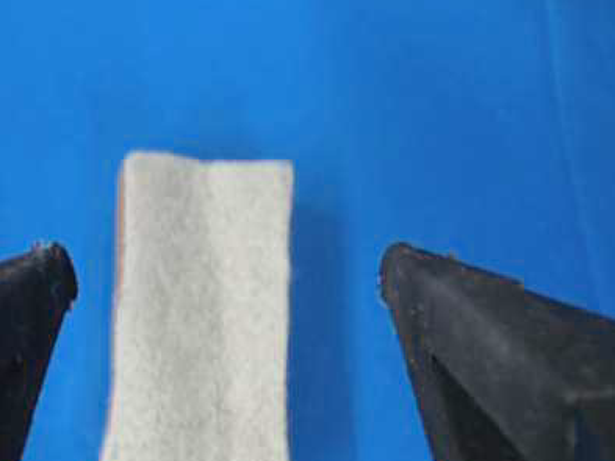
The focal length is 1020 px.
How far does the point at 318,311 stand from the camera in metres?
0.348

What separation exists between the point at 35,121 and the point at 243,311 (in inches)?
4.20

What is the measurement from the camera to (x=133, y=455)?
292mm

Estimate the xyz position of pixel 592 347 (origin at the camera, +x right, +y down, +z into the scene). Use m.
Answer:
(0.027, 0.011, 0.099)

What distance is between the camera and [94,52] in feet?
1.211

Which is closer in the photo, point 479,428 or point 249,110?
point 479,428

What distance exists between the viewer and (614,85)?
400 millimetres

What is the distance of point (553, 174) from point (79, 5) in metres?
0.189

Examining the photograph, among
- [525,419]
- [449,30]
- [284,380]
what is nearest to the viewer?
[525,419]

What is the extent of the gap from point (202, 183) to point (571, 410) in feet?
0.841

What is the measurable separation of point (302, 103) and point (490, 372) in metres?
0.274

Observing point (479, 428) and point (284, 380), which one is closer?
point (479, 428)

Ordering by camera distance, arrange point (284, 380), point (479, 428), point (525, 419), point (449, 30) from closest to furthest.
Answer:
point (525, 419) → point (479, 428) → point (284, 380) → point (449, 30)

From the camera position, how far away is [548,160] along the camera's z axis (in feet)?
1.258

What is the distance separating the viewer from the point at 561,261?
371 millimetres

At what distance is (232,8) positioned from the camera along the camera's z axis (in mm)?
386

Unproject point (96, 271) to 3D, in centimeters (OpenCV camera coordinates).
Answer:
(-7.2, 1.4, 34.0)

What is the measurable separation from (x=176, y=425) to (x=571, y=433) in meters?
0.224

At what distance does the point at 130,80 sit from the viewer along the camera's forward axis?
0.367m

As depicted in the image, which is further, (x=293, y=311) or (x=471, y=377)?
(x=293, y=311)

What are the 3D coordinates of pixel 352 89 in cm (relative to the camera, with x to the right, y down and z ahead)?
(1.7, -5.3, 38.1)

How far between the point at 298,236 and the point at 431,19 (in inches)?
4.22

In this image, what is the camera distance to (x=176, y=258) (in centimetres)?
32.2
